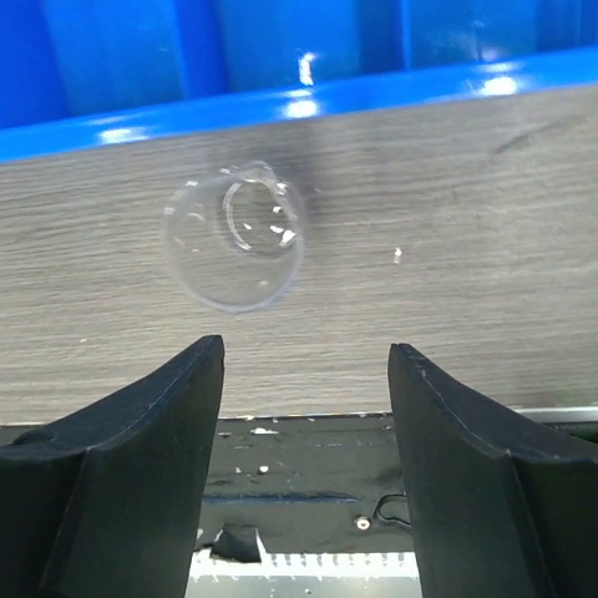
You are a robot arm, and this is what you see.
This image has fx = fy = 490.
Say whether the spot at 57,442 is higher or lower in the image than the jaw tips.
lower

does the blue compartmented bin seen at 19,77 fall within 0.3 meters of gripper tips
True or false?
true

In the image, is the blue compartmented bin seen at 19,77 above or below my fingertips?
above

